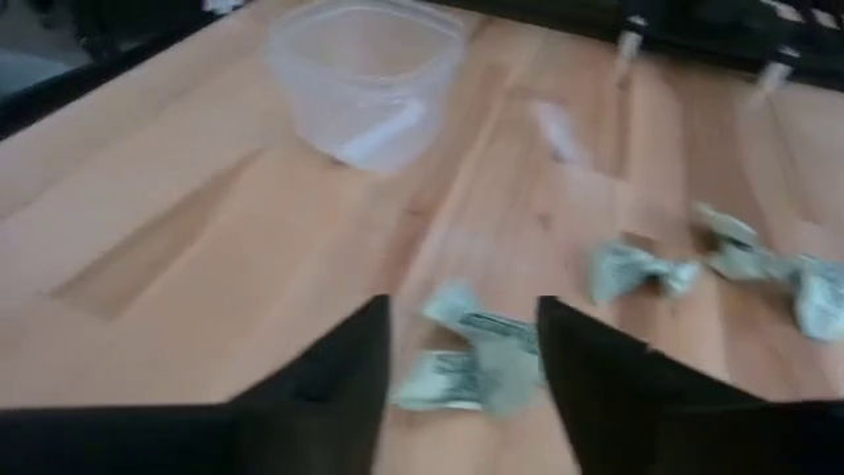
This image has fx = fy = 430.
The distance separating the crumpled packet at 474,359 from the fingertips is 56mm.
